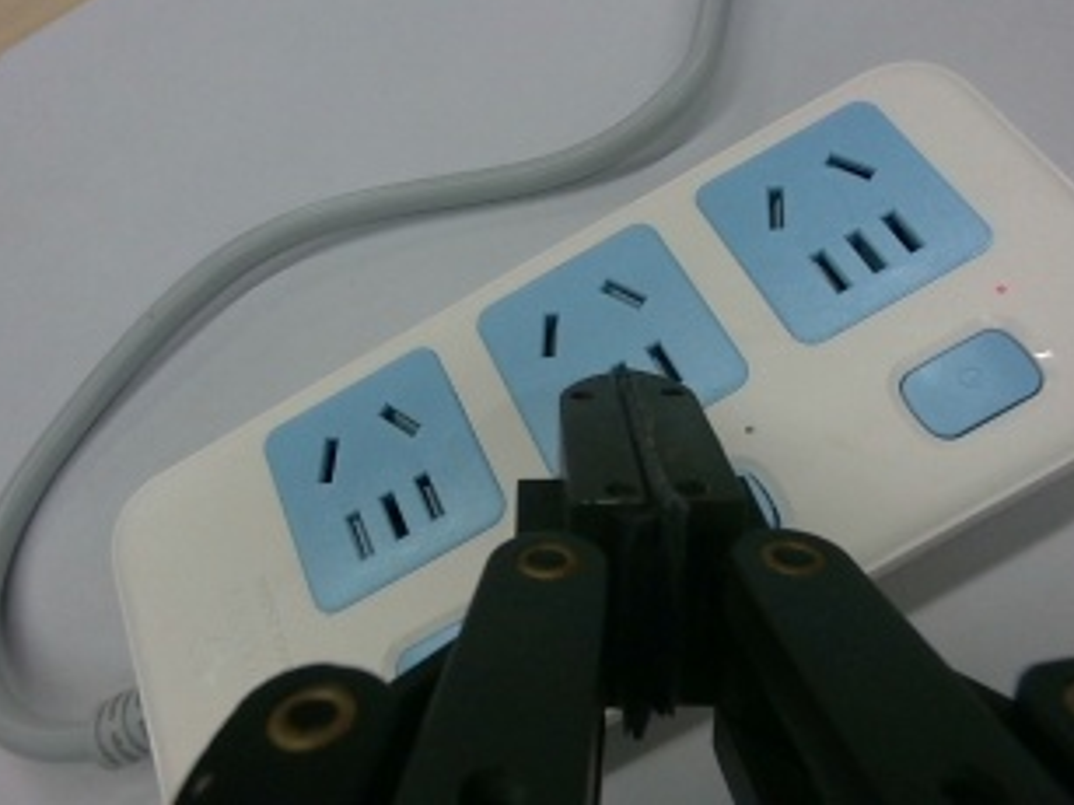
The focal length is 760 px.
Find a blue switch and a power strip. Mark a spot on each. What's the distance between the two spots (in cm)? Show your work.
Blue switch: at (984, 376), depth: about 10.8 cm
Power strip: at (918, 323), depth: about 11.2 cm
Difference across the image: about 1.1 cm
Depth difference = 11.2 - 10.8 = 0.4 cm
Total distance = sqrt(difference across the image^2 + depth difference^2) = sqrt(1.1^2 + 0.4^2) = 1.2 cm
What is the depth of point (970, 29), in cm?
16.7
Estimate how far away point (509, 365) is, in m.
0.125
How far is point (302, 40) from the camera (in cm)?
21.2
